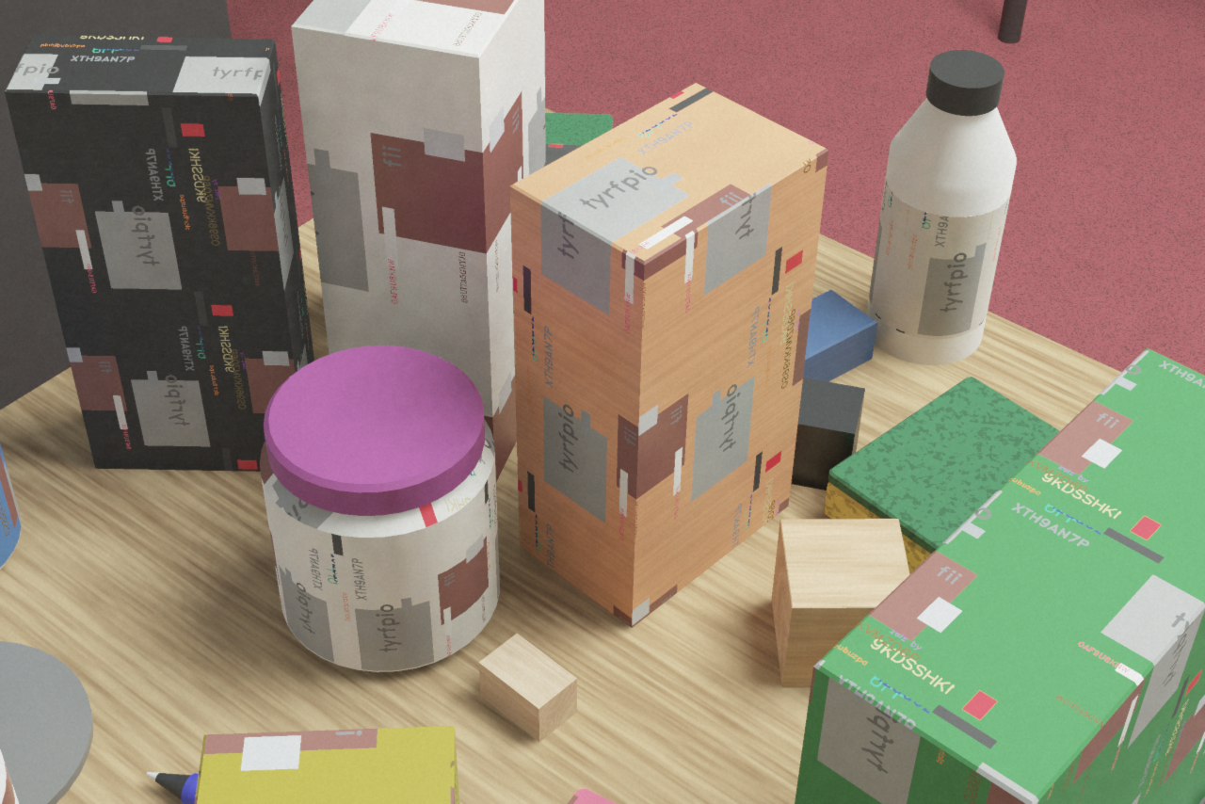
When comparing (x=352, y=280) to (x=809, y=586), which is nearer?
(x=809, y=586)

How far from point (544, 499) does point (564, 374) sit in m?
0.070

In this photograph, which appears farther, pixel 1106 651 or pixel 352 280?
pixel 352 280

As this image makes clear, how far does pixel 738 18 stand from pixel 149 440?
1.640 metres

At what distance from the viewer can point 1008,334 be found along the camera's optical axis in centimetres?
81.2

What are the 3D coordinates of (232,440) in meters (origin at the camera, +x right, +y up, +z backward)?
(-0.150, -0.015, -0.726)

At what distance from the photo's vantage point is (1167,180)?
199.0 centimetres

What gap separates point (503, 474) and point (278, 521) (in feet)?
0.449

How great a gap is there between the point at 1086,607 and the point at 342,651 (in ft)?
1.016

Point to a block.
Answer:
[825,430]

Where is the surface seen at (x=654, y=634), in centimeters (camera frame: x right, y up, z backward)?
(2.0, -8.8, -67.5)

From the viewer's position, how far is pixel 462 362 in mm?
695

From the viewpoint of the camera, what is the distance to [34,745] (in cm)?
62.7

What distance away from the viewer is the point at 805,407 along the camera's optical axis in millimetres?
722

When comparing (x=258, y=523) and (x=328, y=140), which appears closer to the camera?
(x=328, y=140)

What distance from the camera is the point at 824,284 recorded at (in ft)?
2.750

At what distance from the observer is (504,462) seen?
0.740m

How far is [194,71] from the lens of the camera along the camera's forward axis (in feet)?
2.066
